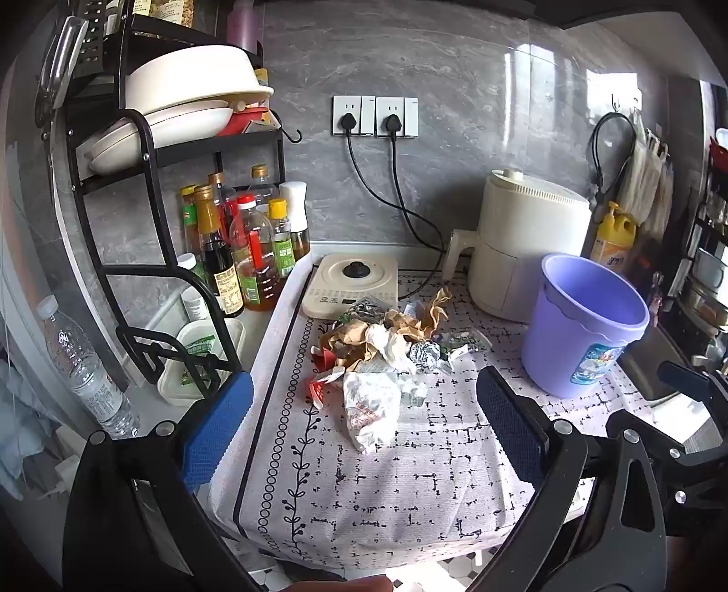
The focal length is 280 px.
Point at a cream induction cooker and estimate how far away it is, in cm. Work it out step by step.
Position in the image: (347, 278)
Opposite edges: (308, 286), (397, 286)
Apparent size = 397 − 308 = 89 px
Real size ≈ 17.2 cm
Depth = focal length × real size ÷ apparent size = 280 × 17.2 ÷ 89 = 54.1 cm
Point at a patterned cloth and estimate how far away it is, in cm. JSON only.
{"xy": [443, 492], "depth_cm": 24.1}
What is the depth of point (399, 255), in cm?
65.2
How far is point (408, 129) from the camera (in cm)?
49.9
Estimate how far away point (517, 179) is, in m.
0.414
